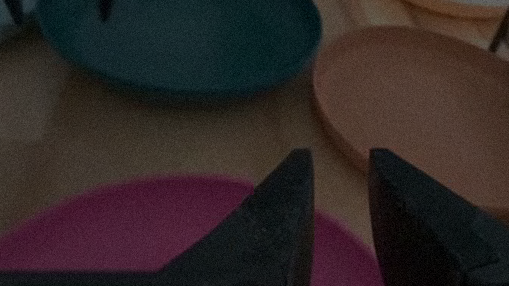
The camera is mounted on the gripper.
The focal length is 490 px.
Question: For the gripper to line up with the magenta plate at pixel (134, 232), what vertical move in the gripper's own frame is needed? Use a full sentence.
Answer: From the hand camera's perspective, the magenta plate at pixel (134, 232) is offset from the gripper centerline by 95 millimeters down.

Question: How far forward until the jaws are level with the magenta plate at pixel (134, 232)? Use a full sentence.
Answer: To be level with the magenta plate at pixel (134, 232), the gripper must still advance 100 millimeters.

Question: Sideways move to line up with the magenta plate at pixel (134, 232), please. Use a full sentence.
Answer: Measured left/right from the fingertips, the magenta plate at pixel (134, 232) sits 91 millimeters to the left.

